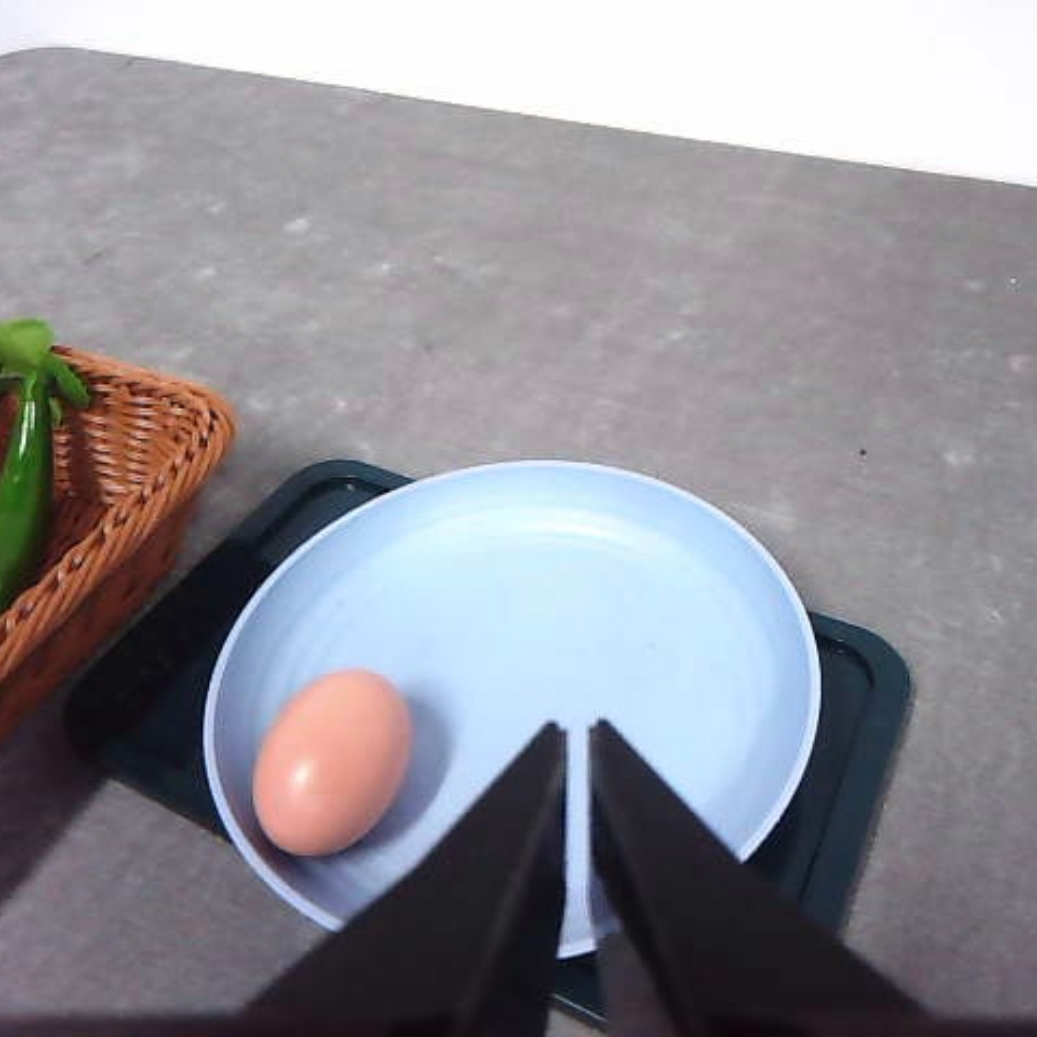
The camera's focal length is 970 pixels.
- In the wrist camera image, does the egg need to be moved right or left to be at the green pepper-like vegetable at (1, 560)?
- left
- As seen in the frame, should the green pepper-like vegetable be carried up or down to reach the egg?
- down
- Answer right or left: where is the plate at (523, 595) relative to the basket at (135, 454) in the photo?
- right
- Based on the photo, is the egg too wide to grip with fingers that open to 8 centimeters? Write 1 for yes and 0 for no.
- 0
